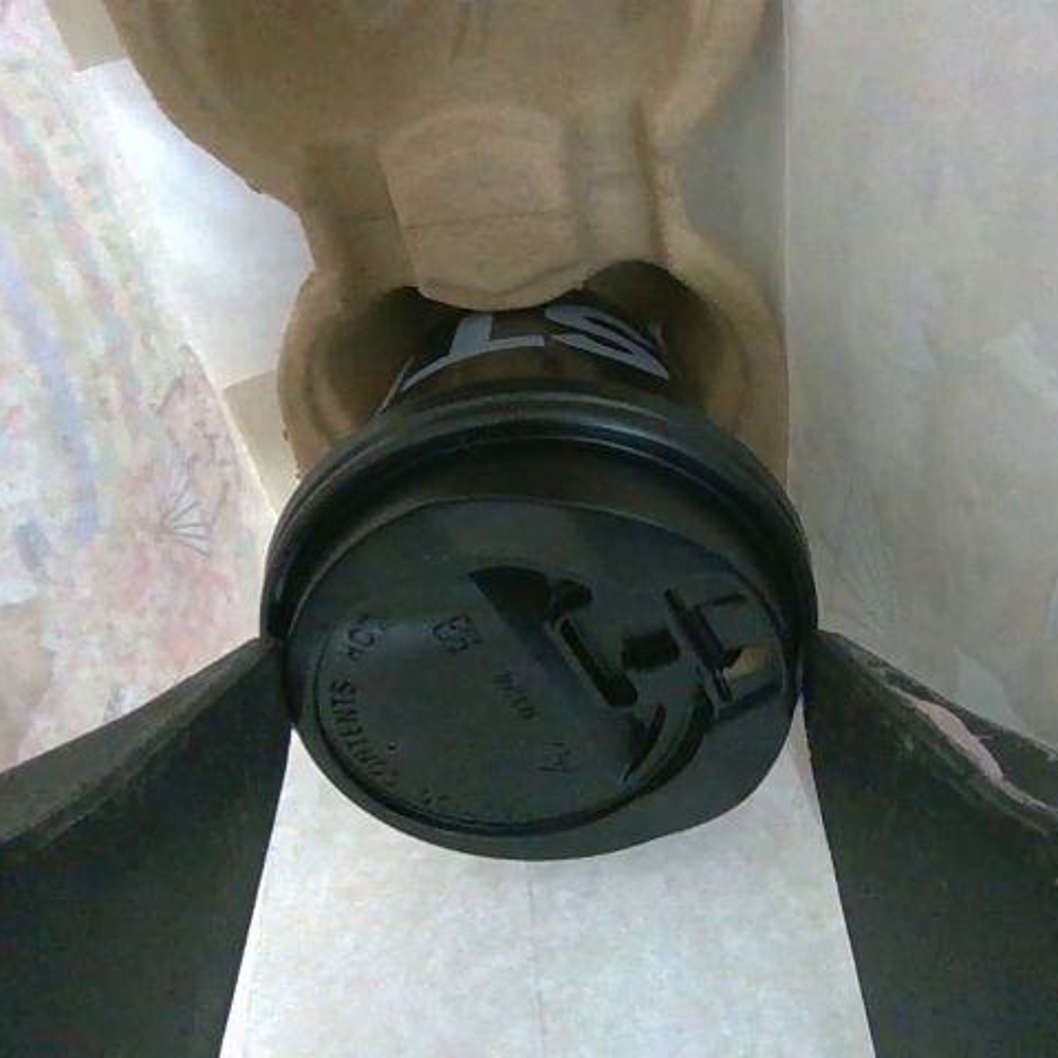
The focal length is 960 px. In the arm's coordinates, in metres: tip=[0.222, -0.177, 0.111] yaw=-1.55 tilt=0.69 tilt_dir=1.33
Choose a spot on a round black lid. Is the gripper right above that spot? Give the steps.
Round black lid: at (541, 607)
Spot straight below the gripper: (546, 651)
Offset right in the image ≈ 0.005 m
Offset up in the image ≈ 0.020 m
Image right, in the arm's axes = (cos(yaw), sin(yaw)) = (cos(-1.55), sin(-1.55)) = (0.021, -1.000)
Image up, in the arm's axes = (-sin(yaw), cos(yaw)) = (1.000, 0.021)
Move = offset right × image right + offset up × image up = 0.005 × (0.021, -1.000) + 0.020 × (1.000, 0.021) = (0.020, -0.005) m
New position = tip + move = (0.222, -0.177) + (0.020, -0.005) = (0.242, -0.182) m
Distance to move = √(0.020² + (-0.005)²) = 0.021 m
Lined up (within 0.02 m)? 0.021 ≥ 0.02, so no
